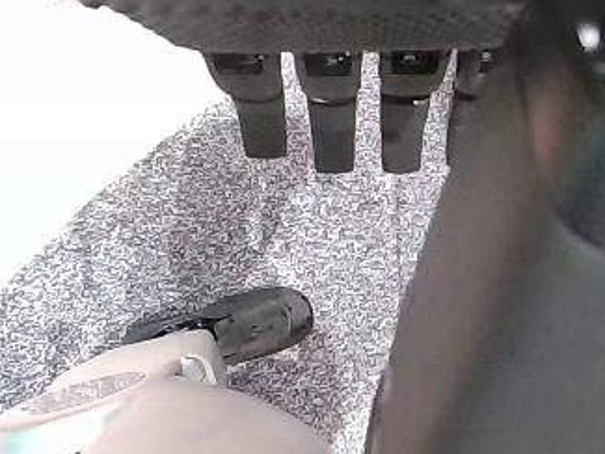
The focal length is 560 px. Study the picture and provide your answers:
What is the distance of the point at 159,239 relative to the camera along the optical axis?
0.596 metres

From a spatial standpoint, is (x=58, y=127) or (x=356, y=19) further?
(x=58, y=127)

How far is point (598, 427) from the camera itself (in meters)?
0.070

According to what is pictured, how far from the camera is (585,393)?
67mm

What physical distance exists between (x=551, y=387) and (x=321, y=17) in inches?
2.13

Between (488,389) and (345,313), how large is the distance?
54.6 centimetres

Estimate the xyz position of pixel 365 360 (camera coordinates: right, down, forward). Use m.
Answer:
(0.070, 0.143, 0.611)

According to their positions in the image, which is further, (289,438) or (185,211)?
(185,211)

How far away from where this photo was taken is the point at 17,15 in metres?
0.591

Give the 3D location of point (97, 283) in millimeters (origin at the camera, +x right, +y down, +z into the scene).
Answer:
(-201, 56, 587)

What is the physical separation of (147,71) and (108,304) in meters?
0.242

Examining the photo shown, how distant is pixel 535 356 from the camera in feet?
0.216

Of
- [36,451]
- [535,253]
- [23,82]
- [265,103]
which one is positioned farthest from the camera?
[23,82]

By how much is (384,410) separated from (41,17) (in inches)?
24.41

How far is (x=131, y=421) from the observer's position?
0.195 m

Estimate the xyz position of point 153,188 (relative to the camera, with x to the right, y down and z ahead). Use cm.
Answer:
(-15.1, -4.0, 59.8)

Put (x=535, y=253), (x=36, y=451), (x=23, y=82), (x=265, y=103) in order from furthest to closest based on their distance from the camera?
(x=23, y=82), (x=36, y=451), (x=265, y=103), (x=535, y=253)

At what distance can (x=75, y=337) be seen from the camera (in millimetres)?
581

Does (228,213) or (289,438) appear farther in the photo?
(228,213)

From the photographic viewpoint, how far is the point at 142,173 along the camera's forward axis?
597mm

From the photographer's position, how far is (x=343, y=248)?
61.5 centimetres

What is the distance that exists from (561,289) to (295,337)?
0.544m

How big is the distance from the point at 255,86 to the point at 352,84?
27 millimetres
